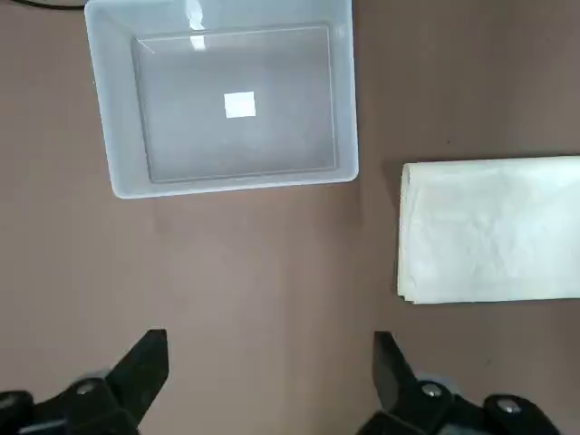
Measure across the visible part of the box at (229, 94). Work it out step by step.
Real size ~ 32.4 cm
Opposite edges: (99, 100), (354, 89)
Size in pixels = sqrt((354 - 99)**2 + (100 - 89)**2) = 255 px
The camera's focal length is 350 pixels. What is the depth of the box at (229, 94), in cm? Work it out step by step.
Depth = focal length * real size / size in pixels = 350 * 32.4 / 255 = 44.5 cm
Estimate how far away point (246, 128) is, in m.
0.546
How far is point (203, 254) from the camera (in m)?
0.572
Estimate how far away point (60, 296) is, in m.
0.579
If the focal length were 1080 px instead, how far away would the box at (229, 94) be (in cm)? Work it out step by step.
Depth = focal length * real size / size in pixels = 1080 * 32.4 / 255 = 137.2 cm
